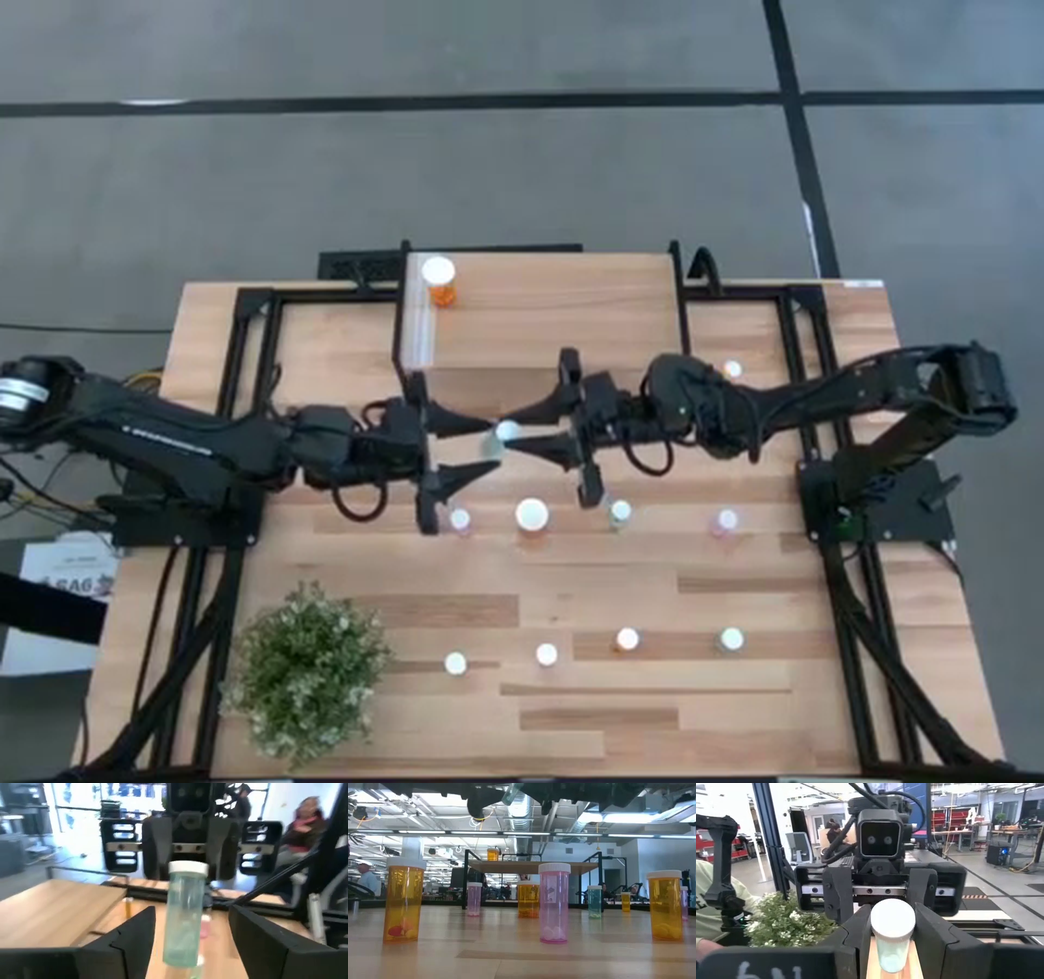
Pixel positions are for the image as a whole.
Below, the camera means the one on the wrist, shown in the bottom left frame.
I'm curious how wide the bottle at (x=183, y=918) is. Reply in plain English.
The breadth of the bottle at (x=183, y=918) is about 2.1 cm.
